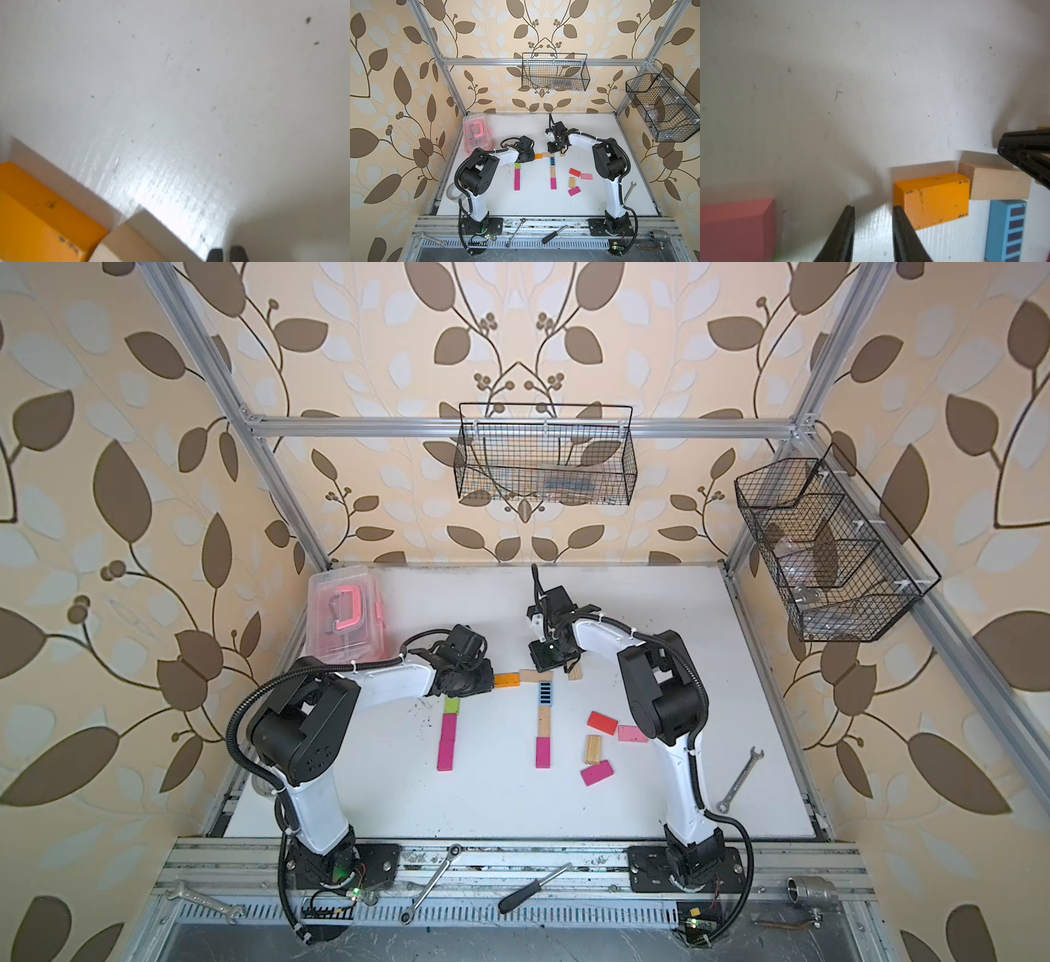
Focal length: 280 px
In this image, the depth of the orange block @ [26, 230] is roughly 12.3 centimeters.
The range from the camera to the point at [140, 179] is 11.7 centimeters.
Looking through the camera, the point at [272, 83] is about 9.0 centimeters away.
